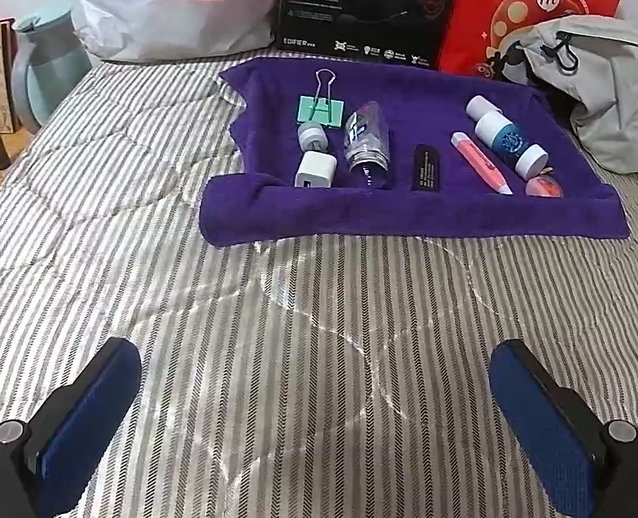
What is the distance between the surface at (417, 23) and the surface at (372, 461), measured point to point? The direct distance between the surface at (417, 23) and the surface at (372, 461) works out to 47.4 cm.
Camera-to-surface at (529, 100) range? The camera sees the surface at (529, 100) at a depth of 42.9 cm.
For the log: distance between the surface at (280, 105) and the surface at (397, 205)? From the surface at (280, 105) to the surface at (397, 205) it is 17.3 cm.
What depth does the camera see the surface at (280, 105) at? Relative to the camera, the surface at (280, 105) sits at a depth of 38.4 cm.
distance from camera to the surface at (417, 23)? From the lens, the surface at (417, 23) is about 44.6 cm away.
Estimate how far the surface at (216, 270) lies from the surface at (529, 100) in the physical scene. The Euclidean distance from the surface at (529, 100) to the surface at (216, 270) measures 40.6 cm.
